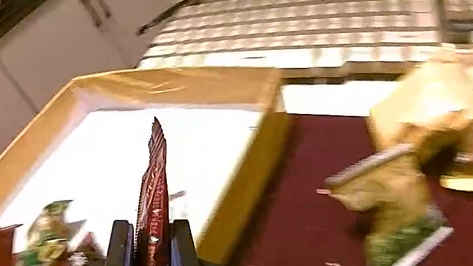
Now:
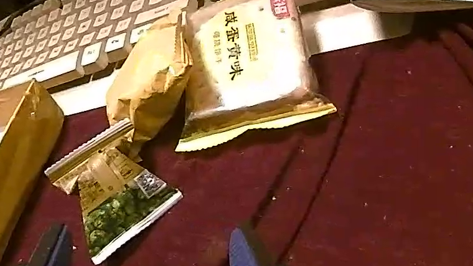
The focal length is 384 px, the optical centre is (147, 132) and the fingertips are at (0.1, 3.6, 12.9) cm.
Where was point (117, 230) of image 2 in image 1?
[400, 254]
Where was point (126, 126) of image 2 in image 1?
[410, 151]
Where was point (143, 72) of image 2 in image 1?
[432, 103]
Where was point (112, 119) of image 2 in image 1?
[389, 139]
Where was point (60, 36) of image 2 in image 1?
[282, 25]
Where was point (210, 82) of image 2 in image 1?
out of view
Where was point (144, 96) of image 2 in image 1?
[439, 128]
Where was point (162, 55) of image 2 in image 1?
[452, 93]
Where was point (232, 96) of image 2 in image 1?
out of view
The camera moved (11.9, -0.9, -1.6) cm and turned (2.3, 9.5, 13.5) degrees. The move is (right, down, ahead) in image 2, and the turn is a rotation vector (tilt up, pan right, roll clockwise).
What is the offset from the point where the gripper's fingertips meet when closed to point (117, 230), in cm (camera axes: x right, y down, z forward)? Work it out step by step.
Same point in image 1: (400, 254)
Lens distortion: too large to triangulate
Depth ≈ 17.7 cm
Right of the camera = (x − centre x) × depth ÷ focal length = (117 − 147) × 17.7 ÷ 384 = -1.4 cm
Down from the camera = (y − centre y) × depth ÷ focal length = (230 − 132) × 17.7 ÷ 384 = 4.5 cm
Offset = (right, down, depth) − fingertips = (-1.4, 4.5, 17.7) − (0.1, 3.6, 12.9) = (-1.5, 0.9, 4.8) cm
Between the fingers? no
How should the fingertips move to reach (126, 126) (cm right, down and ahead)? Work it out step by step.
Same point in image 1: (410, 151)
Lens distortion: too large to triangulate
Depth ≈ 20.6 cm
Right of the camera = (x − centre x) × depth ÷ focal length = (126 − 147) × 20.6 ÷ 384 = -1.1 cm
Down from the camera = (y − centre y) × depth ÷ focal length = (126 − 132) × 20.6 ÷ 384 = -0.3 cm
Offset = (right, down, depth) − fingertips = (-1.1, -0.3, 20.6) − (0.1, 3.6, 12.9) = (-1.2, -3.9, 7.7) cm
Between the fingers? no
